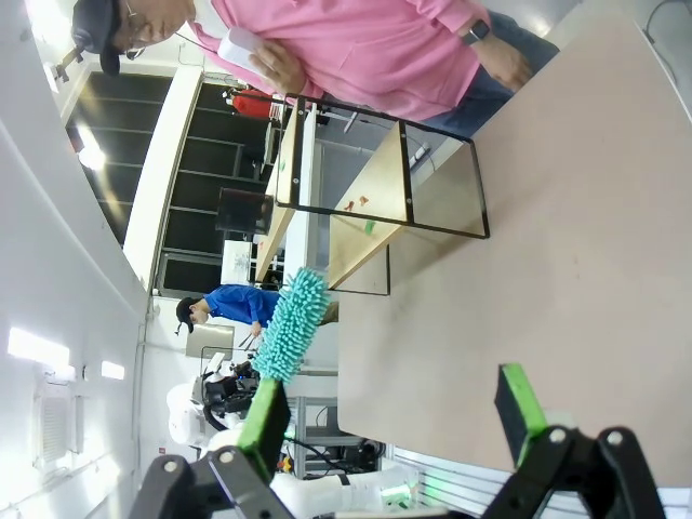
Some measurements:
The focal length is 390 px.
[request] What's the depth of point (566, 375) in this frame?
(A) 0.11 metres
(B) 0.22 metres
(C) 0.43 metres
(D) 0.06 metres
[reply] (C) 0.43 metres
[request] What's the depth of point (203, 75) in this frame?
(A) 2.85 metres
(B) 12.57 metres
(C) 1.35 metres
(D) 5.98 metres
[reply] (D) 5.98 metres
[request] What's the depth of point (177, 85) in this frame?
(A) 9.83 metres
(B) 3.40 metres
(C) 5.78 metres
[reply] (C) 5.78 metres
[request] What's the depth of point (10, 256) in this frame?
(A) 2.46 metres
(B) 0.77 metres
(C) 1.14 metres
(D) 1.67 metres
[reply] (D) 1.67 metres
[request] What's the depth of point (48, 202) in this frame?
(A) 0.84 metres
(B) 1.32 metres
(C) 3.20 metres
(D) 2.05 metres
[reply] (D) 2.05 metres
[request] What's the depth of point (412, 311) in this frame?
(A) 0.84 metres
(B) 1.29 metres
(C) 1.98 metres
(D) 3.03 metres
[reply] (A) 0.84 metres
